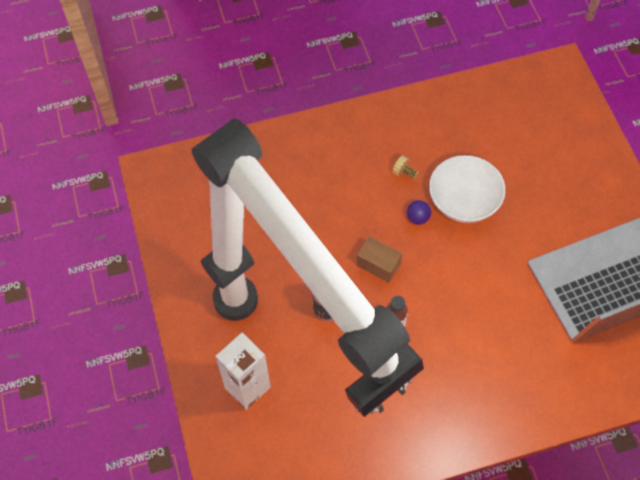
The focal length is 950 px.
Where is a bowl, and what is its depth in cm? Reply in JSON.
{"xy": [467, 189], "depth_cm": 221.9}
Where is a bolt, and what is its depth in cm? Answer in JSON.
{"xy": [404, 168], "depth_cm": 221.7}
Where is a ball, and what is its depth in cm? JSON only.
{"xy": [418, 212], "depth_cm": 213.6}
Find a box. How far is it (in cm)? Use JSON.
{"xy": [243, 370], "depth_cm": 182.0}
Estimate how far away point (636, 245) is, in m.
2.14
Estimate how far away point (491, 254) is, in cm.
214.6
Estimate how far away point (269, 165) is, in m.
2.26
